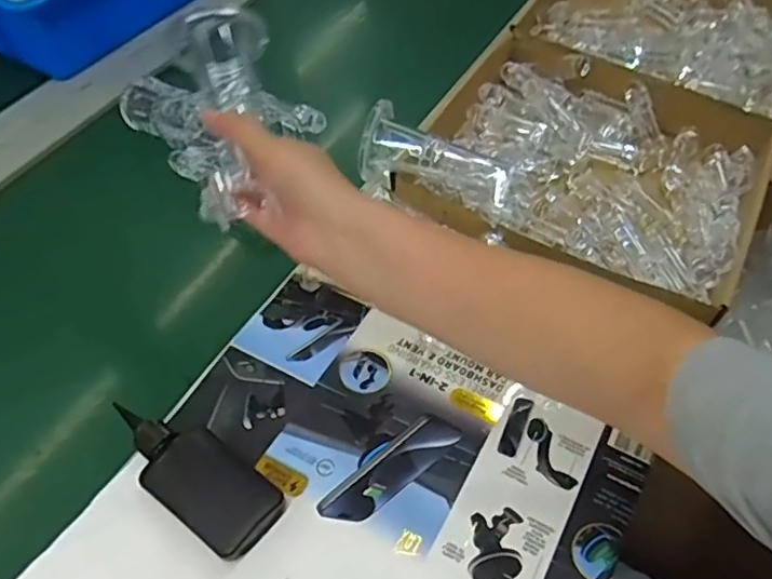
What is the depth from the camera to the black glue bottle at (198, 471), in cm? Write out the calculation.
Opposite edges: (114, 402), (261, 536)
True span across the line of sight: about 14.0 cm
Span in pixels = sqrt((261 - 114)^2 + (536 - 402)^2) = 199 px
Focal length: about 620 px
Depth = focal length * true span / span in pixels = 620 * 14.0 / 199 = 43.6 cm
